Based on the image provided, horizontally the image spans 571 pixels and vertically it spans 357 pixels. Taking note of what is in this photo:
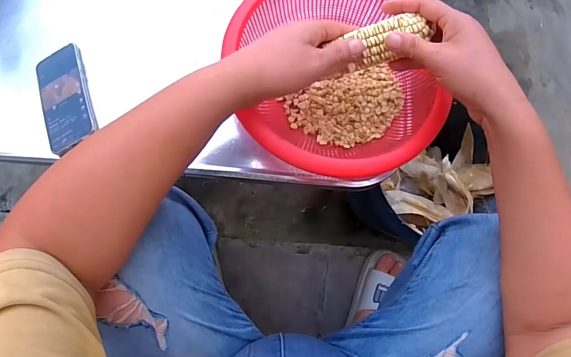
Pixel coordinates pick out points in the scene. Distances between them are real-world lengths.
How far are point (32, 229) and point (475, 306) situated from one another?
0.41 metres

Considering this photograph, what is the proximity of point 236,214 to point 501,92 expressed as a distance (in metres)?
0.78

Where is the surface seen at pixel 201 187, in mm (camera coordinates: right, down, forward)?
(-222, 22, 958)

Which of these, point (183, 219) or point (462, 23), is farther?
point (183, 219)

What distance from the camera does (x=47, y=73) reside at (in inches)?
17.44

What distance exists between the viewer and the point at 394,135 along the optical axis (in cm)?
44.7

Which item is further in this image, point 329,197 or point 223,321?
point 329,197

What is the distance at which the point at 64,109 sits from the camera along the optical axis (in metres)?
0.44

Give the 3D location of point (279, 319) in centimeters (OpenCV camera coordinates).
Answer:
(-1.3, 29.5, 73.2)

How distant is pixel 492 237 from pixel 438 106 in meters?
0.16

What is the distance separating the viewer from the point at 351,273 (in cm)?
74.5

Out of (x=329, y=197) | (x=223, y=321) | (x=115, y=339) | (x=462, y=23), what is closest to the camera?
(x=462, y=23)

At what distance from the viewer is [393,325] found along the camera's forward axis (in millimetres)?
397

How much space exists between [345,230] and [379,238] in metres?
0.09

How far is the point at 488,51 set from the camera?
27.4cm

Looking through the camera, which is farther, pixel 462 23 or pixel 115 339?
pixel 115 339

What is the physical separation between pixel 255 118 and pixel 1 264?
0.890 feet

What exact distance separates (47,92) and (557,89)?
145.0 centimetres

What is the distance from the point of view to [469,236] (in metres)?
0.38

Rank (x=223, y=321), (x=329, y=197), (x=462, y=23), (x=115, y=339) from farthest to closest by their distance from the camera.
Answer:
(x=329, y=197)
(x=223, y=321)
(x=115, y=339)
(x=462, y=23)

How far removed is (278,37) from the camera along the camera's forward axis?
30.7 cm

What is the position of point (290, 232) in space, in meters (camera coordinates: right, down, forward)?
(0.014, 0.139, 0.955)

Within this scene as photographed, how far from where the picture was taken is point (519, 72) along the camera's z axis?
3.396 ft
